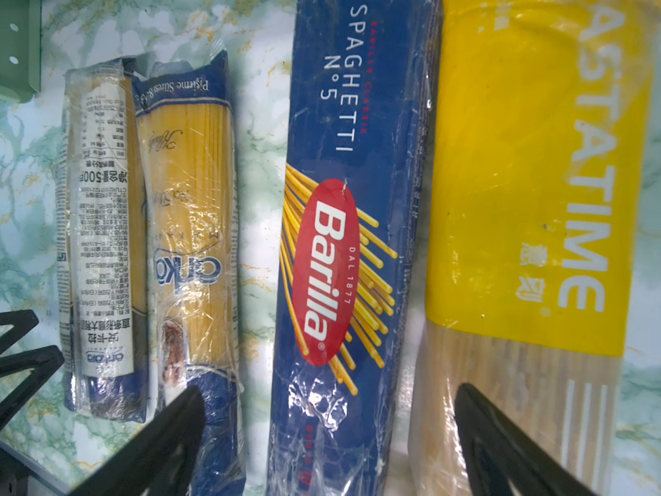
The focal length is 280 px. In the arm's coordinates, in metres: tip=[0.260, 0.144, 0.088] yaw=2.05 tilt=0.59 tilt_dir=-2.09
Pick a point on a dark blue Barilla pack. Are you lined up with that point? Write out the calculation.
Dark blue Barilla pack: pixel (365, 47)
Going straight down, the gripper lands at: (353, 357)
Gap right in the picture ≈ 0.006 m
Gap up in the picture ≈ 0.138 m
Picture right, in the arm's axes = (cos(yaw), sin(yaw)) = (cos(2.05), sin(2.05)) = (-0.461, 0.887)
Picture up, in the arm's axes = (-sin(yaw), cos(yaw)) = (-0.887, -0.461)
Move = gap right × picture right + gap up × picture up = 0.006 × (-0.461, 0.887) + 0.138 × (-0.887, -0.461) = (-0.125, -0.058) m
Goal = tip + move = (0.260, 0.144) + (-0.125, -0.058) = (0.135, 0.086) m
Distance to move = √((-0.125)² + (-0.058)²) = 0.138 m
Lined up (within 0.02 m)? 0.138 ≥ 0.02, so no
